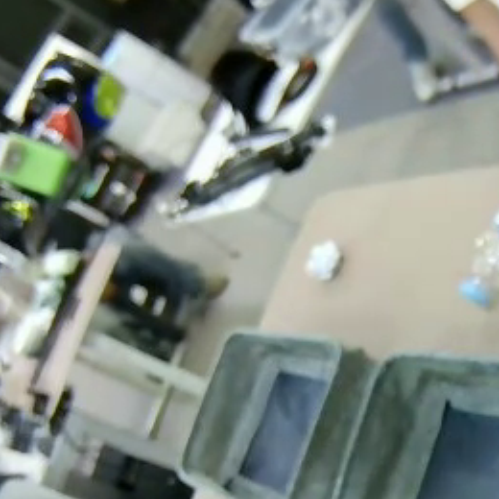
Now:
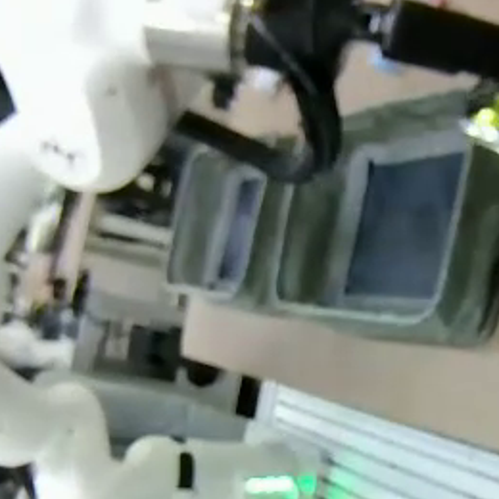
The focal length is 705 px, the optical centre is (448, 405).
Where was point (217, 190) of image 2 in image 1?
[250, 377]
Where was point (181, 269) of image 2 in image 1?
[198, 456]
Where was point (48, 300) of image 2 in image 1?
[26, 407]
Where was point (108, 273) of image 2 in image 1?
[90, 390]
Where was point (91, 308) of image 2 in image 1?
[69, 428]
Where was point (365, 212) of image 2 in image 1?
[435, 456]
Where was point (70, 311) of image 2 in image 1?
[47, 428]
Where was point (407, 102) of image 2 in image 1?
out of view
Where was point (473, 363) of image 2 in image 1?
out of view
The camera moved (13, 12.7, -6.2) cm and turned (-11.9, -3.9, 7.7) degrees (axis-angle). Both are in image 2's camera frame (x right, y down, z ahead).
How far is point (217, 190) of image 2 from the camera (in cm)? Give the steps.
Same point in image 1: (250, 377)
Lens distortion: too large to triangulate
Depth by eye ≈ 105.4 cm
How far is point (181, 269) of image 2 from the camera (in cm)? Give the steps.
Same point in image 1: (198, 456)
Lens distortion: too large to triangulate
Depth by eye ≈ 104.1 cm
